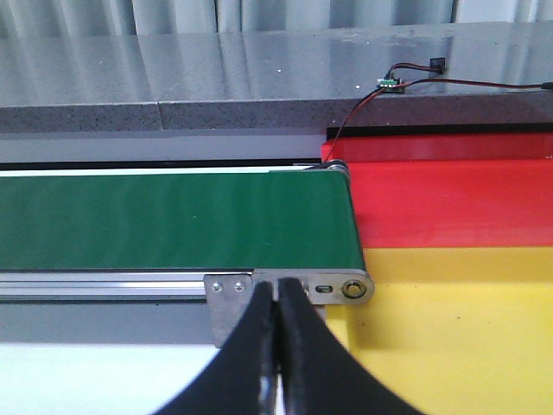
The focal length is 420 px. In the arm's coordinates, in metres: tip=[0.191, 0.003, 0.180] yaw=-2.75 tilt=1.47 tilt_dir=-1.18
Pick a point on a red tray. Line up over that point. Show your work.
Red tray: pixel (449, 194)
Going straight down, the gripper lands: below the image
Offset right in the image ~ 0.189 m
Offset up in the image ~ 0.357 m
Image right, in the arm's axes = (cos(yaw), sin(yaw)) = (cos(-2.75), sin(-2.75)) = (-0.924, -0.382)
Image up, in the arm's axes = (-sin(yaw), cos(yaw)) = (0.382, -0.924)
Move = offset right * image right + offset up * image up = 0.189 * (-0.924, -0.382) + 0.357 * (0.382, -0.924) = (-0.038, -0.402) m
Goal = tip + move = (0.191, 0.003) + (-0.038, -0.402) = (0.153, -0.399) m
Distance to move = sqrt((-0.038)**2 + (-0.402)**2) = 0.404 m
Lined up before the move (within 0.02 m)? 0.404 >= 0.02, so no
